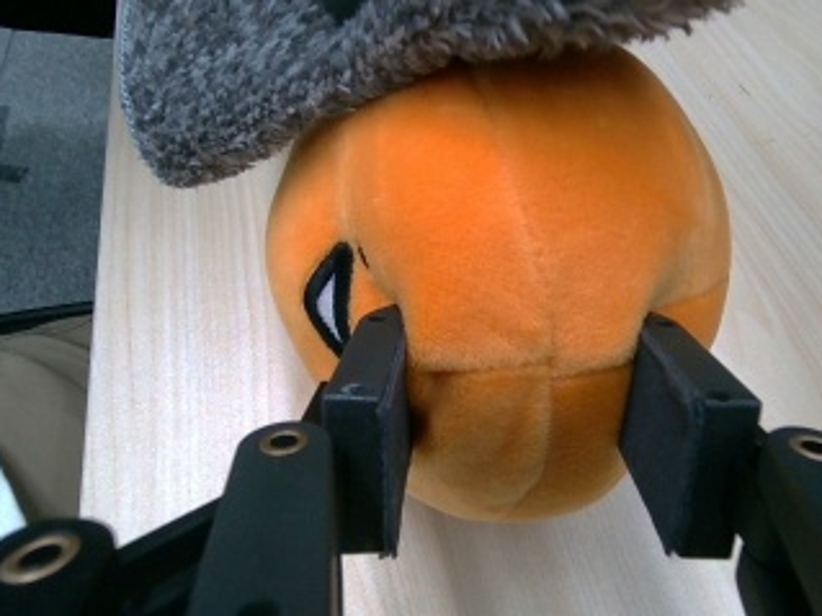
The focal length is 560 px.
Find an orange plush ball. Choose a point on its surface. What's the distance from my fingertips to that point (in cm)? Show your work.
Where the fingertips would meet: pixel (502, 339), depth ≈ 11.2 cm
Orange plush ball: pixel (501, 204), depth ≈ 8.1 cm
Forward = object depth - fingertip depth = 8.1 - 11.2 = -3.1 cm
Right of the fingertips ≈ -0.3 cm
Down from the fingertips ≈ -2.1 cm
Straight-line distance = sqrt(forward^2 + right^2 + down^2) = sqrt((-3.1)^2 + (-0.3)^2 + (-2.1)^2) = 3.8 cm
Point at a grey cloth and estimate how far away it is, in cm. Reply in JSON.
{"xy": [243, 68], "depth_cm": 11.4}
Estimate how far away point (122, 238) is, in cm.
22.7
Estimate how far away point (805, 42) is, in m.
0.373
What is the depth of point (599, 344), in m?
0.084
